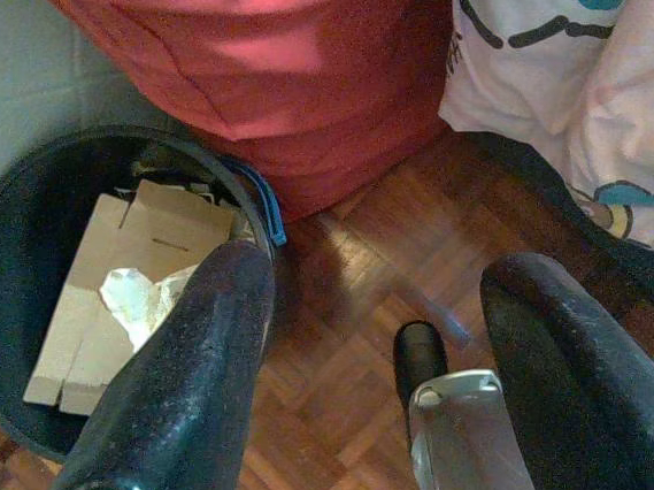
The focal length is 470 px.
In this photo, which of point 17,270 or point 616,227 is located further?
point 17,270

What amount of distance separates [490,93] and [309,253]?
0.365 m

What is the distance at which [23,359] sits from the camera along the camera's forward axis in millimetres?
446

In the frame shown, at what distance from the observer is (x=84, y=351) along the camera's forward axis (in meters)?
0.463

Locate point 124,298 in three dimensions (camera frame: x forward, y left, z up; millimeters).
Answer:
(476, 206, -55)

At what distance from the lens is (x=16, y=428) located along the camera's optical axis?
39.8 centimetres

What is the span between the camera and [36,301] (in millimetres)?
471

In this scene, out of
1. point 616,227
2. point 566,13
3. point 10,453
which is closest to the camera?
point 566,13

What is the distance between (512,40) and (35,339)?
499mm

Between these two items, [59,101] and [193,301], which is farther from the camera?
[59,101]

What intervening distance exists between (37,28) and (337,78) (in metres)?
0.223

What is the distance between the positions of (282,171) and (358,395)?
33.6cm

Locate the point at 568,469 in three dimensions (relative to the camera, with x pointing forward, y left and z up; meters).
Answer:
(0.067, -0.036, -0.034)

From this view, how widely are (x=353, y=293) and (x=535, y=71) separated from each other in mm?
397

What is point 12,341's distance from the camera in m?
0.444

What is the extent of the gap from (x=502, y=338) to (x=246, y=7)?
23.8cm

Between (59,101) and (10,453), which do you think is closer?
(59,101)

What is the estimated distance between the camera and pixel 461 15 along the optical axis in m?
0.324

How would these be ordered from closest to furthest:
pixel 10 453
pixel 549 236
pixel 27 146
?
pixel 27 146
pixel 549 236
pixel 10 453

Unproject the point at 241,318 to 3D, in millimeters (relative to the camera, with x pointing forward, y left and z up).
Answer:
(75, 14, -12)

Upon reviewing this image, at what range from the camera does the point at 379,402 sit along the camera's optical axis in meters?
0.624

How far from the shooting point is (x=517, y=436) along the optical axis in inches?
3.39

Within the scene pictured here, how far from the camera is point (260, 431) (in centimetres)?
64.5
